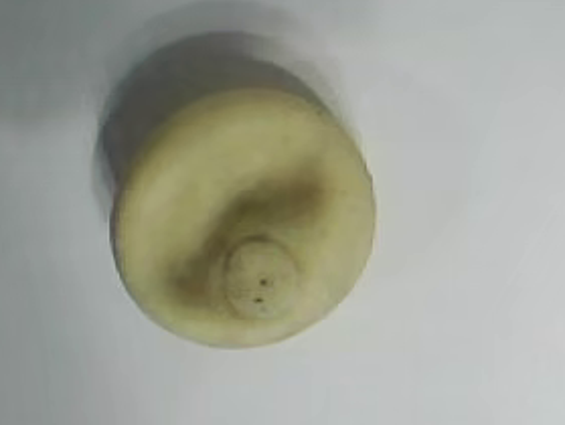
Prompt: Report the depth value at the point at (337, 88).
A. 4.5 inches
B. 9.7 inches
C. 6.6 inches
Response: B.

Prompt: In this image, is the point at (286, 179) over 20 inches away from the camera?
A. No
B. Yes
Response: A.

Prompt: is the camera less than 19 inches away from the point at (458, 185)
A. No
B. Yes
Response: B.

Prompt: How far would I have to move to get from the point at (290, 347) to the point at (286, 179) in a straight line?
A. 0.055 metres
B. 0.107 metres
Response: A.

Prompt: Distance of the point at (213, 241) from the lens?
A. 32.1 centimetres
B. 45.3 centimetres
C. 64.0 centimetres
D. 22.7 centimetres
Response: D.

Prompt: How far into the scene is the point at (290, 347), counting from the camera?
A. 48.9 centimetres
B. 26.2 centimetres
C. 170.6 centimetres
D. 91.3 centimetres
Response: B.

